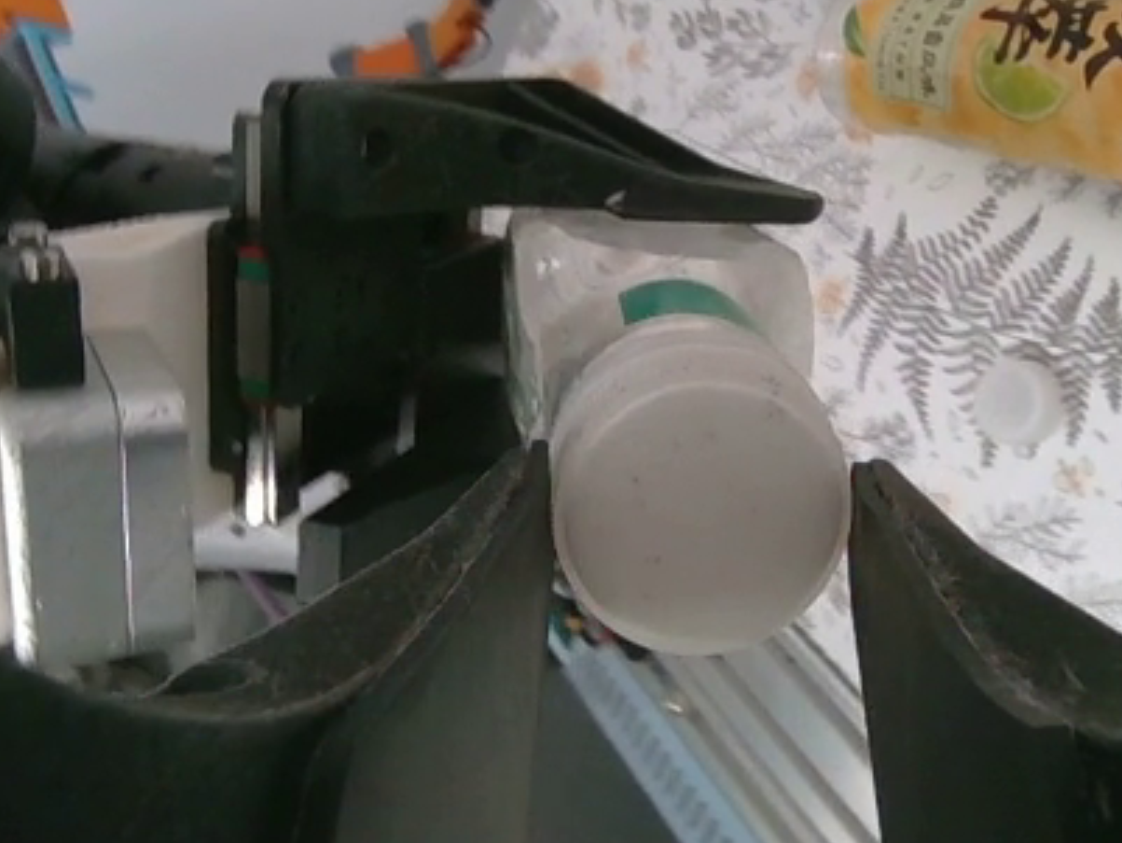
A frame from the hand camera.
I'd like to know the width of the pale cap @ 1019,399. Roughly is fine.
4 cm
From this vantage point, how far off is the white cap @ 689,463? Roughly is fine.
13 cm
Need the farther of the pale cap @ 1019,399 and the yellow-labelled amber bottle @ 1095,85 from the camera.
the pale cap
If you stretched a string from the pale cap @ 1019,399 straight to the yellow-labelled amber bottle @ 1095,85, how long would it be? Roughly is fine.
13 cm
